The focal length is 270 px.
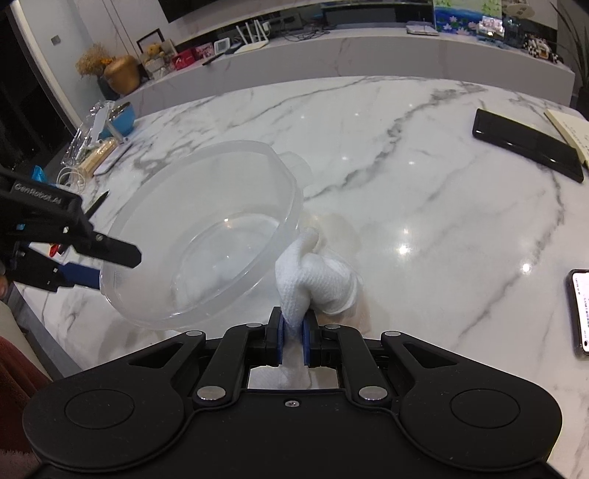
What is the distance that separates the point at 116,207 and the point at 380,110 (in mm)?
427

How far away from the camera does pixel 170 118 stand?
552mm

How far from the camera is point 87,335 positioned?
23.8 cm

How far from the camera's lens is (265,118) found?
0.399 metres

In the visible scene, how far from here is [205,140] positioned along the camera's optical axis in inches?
16.13

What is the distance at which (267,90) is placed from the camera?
18.95 inches

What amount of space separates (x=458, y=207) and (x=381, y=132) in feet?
0.474

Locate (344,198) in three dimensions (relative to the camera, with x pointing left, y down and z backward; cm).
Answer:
(-4.9, -4.6, -25.4)

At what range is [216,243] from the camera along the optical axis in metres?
0.233

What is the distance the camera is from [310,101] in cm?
40.2

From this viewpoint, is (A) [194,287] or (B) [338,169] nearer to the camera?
(A) [194,287]

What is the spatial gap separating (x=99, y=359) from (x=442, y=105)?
0.536 metres

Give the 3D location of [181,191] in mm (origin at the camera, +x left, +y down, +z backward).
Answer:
(99, -51, -229)

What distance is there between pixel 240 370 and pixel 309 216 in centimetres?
19.7

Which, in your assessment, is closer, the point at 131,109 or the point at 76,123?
the point at 131,109

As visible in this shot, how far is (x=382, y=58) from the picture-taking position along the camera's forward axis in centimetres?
107.0

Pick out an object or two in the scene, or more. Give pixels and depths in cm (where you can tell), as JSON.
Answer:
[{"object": "bunched white cloth", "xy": [316, 277], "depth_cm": 12.3}, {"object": "clear plastic bowl", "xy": [206, 236]}, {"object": "black case", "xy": [526, 147]}, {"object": "phone", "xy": [582, 309]}, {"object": "white marble table", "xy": [405, 177], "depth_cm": 25.1}, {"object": "notebook", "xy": [570, 129]}]

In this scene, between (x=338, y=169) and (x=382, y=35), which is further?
(x=382, y=35)
